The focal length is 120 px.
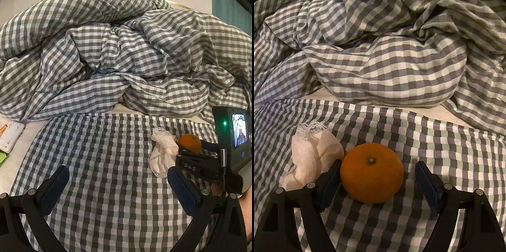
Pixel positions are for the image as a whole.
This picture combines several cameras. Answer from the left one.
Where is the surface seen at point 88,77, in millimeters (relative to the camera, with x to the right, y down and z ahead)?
(-107, -144, 322)

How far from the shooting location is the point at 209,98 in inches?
11.63

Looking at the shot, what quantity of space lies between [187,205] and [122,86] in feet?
0.881

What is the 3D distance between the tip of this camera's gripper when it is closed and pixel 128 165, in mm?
96

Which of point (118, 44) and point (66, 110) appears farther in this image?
point (66, 110)

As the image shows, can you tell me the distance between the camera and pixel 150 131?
273mm

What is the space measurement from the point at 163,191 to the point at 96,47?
1.121 feet

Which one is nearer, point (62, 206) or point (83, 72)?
point (62, 206)

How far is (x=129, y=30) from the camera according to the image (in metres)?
0.240

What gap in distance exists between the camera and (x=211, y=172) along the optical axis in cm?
12.0

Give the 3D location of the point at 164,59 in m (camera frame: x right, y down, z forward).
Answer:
(0.092, -0.156, 0.238)

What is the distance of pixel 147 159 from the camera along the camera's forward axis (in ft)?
0.743

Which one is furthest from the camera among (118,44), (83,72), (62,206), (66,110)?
(83,72)

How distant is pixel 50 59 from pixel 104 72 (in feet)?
0.491

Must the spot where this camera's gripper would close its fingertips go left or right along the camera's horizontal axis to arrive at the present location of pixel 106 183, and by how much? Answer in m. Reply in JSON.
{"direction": "left", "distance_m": 0.024}

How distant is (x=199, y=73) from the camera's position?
0.239 m

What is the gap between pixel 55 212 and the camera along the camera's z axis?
0.437ft

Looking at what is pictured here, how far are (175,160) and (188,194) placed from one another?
0.430 feet

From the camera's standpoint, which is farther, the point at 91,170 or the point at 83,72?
the point at 83,72

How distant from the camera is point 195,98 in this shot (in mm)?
283

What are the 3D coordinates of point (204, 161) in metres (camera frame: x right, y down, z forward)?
(0.119, 0.051, 0.145)

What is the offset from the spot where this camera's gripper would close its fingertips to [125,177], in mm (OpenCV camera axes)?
(9, 49, 72)

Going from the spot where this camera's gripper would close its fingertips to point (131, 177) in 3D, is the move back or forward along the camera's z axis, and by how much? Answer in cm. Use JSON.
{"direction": "forward", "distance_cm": 7.2}

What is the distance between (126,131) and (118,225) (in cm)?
19.9

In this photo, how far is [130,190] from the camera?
0.180 meters

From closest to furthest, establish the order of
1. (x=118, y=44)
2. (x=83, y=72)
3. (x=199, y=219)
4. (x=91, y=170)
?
(x=199, y=219)
(x=91, y=170)
(x=118, y=44)
(x=83, y=72)

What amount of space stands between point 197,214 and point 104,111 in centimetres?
29.8
